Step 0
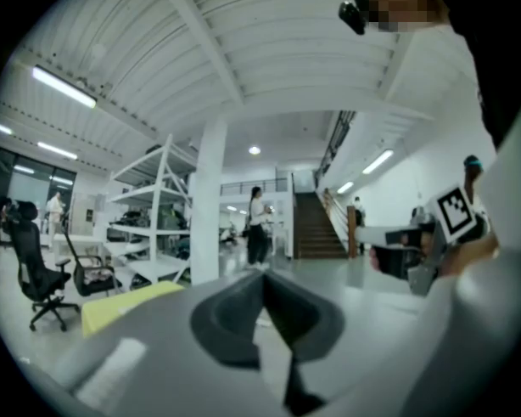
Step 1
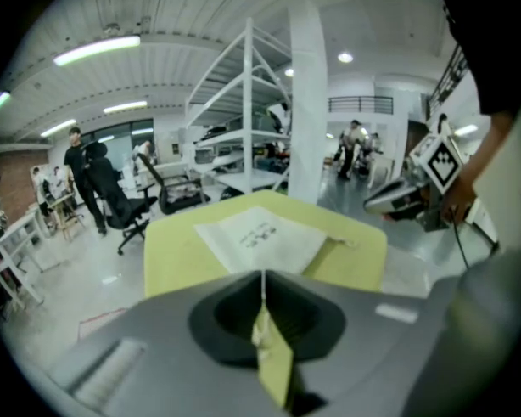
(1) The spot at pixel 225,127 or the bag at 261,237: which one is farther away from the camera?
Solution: The spot at pixel 225,127
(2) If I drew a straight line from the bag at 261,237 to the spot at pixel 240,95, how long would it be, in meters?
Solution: ~1.35m
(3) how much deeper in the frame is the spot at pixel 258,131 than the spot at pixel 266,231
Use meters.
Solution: ~0.51m
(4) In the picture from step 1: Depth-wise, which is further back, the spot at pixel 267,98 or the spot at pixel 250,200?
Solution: The spot at pixel 267,98
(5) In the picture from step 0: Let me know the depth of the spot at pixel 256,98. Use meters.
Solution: ~1.45m
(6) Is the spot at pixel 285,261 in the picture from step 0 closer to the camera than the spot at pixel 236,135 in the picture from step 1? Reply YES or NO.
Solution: NO
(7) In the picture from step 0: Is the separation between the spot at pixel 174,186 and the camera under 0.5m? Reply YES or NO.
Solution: NO
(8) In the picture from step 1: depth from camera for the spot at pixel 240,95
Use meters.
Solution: ~0.98m
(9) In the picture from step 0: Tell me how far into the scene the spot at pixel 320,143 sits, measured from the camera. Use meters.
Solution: ~6.20m
